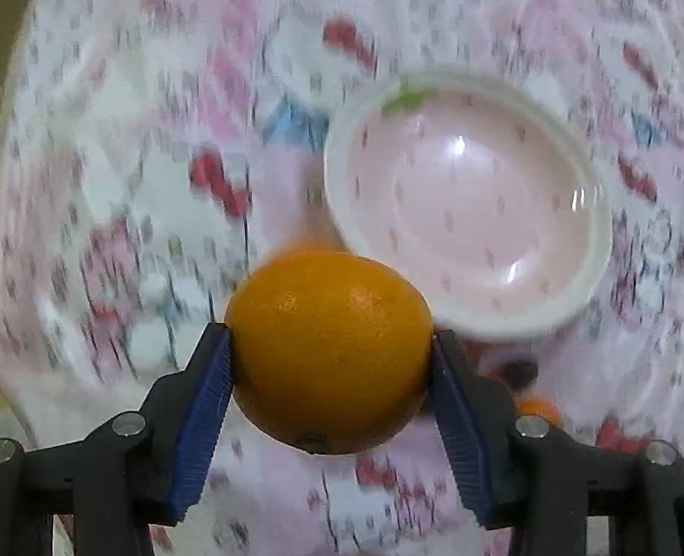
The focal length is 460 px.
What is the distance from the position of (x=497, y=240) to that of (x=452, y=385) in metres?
0.210

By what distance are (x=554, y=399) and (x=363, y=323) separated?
202mm

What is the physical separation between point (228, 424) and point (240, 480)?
0.096 feet

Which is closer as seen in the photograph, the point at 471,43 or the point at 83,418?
the point at 83,418

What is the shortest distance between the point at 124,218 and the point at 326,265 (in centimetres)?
16.4

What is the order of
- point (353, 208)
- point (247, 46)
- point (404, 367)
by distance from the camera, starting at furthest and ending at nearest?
point (247, 46), point (353, 208), point (404, 367)

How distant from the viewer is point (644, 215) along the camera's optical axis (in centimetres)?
30.2

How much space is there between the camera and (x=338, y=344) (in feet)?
0.345

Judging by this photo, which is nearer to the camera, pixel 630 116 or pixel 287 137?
pixel 287 137

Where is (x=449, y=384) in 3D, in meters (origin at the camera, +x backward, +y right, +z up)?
(-0.099, 0.024, -0.024)

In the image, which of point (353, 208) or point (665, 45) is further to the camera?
point (665, 45)

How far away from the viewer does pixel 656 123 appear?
1.124 feet

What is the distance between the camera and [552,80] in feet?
1.123

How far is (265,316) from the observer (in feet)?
0.359

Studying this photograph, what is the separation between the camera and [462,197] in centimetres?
29.5

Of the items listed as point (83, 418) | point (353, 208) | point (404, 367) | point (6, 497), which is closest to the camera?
point (6, 497)

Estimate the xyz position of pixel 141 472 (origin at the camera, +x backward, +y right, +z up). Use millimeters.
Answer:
(-69, -34, -35)

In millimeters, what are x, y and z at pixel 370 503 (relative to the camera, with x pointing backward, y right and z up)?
(-214, 15, -116)

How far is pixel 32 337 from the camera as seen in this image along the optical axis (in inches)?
8.96

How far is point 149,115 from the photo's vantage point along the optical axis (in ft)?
0.814

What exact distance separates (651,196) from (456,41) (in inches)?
8.14

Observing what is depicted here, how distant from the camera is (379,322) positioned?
0.108 metres

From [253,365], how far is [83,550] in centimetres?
6.6
